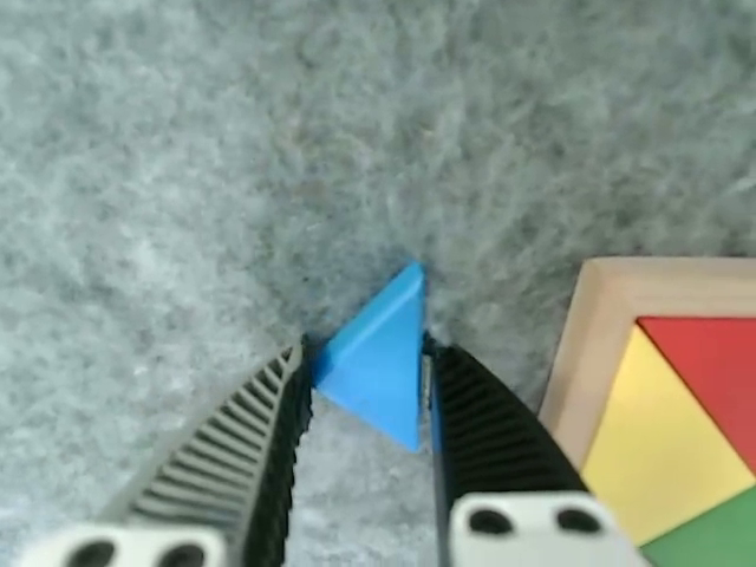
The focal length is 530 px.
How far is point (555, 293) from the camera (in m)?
0.109
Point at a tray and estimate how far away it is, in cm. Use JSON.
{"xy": [605, 310], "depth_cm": 10.6}
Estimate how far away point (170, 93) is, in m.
0.089
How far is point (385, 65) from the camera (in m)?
0.086
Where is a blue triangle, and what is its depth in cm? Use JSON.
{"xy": [378, 360], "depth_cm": 10.9}
